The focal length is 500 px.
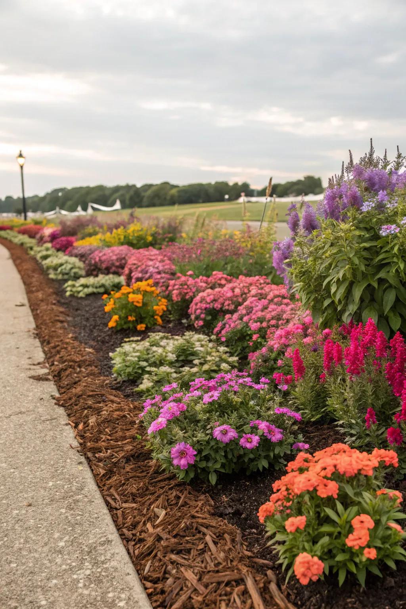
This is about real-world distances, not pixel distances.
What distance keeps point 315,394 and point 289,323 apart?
1.01 metres

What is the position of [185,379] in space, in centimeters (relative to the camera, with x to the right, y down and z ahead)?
(-15, 62, 409)

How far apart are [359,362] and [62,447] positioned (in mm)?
2094

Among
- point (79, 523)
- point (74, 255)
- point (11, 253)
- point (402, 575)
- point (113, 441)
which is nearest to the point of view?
point (402, 575)

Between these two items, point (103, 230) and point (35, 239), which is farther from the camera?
point (35, 239)

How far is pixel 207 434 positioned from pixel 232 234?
10513 millimetres

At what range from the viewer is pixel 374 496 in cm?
212

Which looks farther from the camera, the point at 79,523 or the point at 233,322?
the point at 233,322

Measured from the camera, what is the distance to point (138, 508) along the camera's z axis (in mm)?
2752

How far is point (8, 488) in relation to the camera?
9.58ft

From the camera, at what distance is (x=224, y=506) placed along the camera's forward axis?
269cm

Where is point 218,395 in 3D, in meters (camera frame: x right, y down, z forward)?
(0.10, 0.55, 3.02)

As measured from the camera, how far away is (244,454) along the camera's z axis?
9.49 feet

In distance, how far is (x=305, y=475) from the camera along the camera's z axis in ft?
6.63

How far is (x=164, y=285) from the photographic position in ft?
23.8

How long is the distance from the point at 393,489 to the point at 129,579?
1.39 m

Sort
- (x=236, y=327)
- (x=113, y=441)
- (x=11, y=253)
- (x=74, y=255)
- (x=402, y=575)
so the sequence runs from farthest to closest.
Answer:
(x=11, y=253), (x=74, y=255), (x=236, y=327), (x=113, y=441), (x=402, y=575)

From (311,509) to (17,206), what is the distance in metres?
56.2

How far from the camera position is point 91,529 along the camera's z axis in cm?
254

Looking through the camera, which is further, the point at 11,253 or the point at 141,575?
the point at 11,253

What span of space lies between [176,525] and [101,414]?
1622mm

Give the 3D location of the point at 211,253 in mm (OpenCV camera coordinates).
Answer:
(146, -834, 8109)

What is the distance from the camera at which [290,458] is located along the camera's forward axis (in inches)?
121
